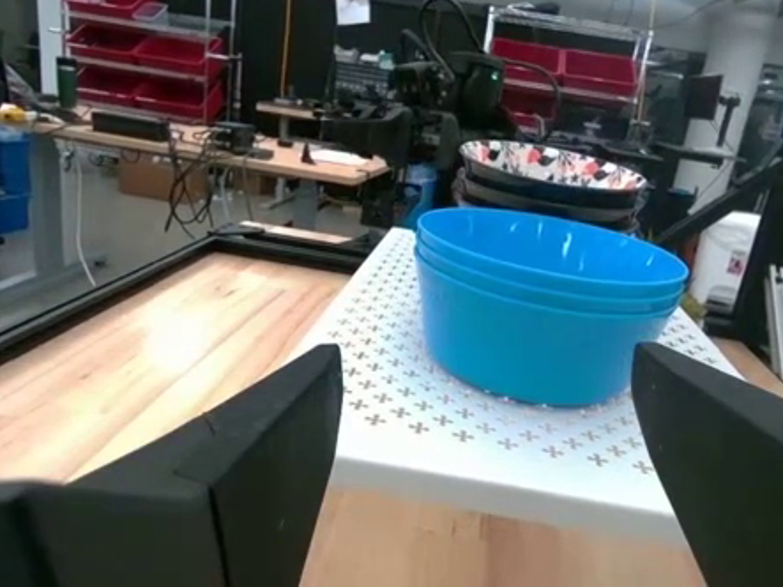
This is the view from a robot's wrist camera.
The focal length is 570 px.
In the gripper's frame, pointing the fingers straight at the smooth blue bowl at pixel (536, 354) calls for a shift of 1.0in right and 2.0in down.
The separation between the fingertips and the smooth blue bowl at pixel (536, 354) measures 4.6in.
